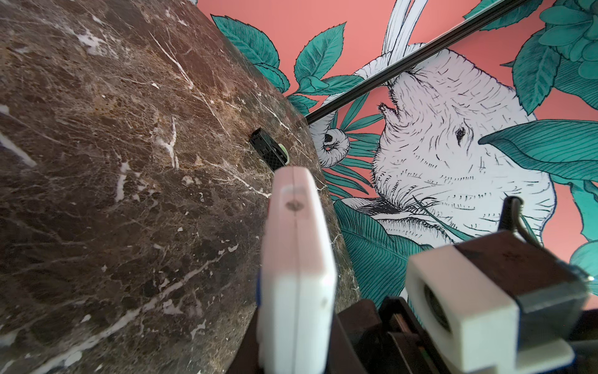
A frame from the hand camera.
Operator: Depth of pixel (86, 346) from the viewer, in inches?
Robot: 5.6
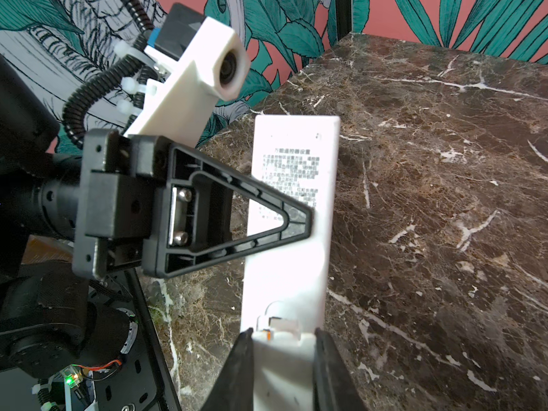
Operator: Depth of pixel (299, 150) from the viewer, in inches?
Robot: 5.0
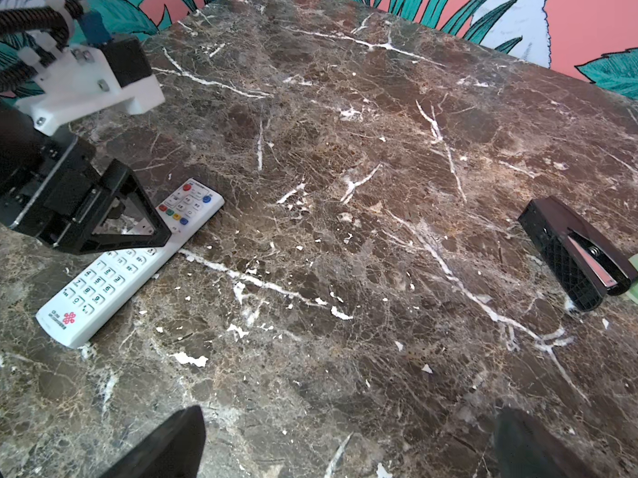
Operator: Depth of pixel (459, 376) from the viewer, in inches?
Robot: 9.4
